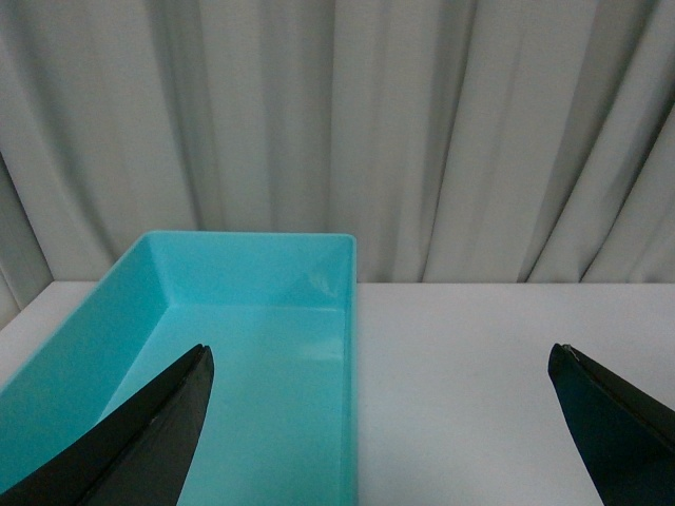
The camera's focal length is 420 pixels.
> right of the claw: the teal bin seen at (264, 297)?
No
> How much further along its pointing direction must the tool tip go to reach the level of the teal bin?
About 34.0 centimeters
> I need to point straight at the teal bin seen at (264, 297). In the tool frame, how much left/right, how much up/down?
Left 9.6 centimeters; down 22.5 centimeters
